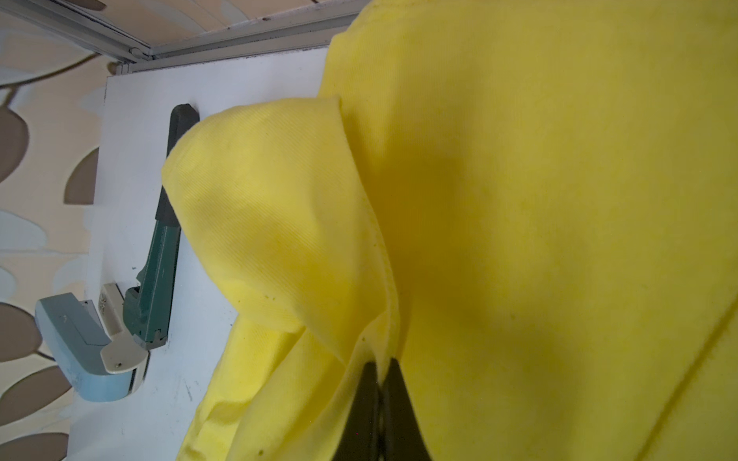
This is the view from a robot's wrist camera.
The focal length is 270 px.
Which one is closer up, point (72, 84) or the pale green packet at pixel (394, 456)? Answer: no pale green packet in view
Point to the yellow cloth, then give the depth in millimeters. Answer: (525, 199), 99mm
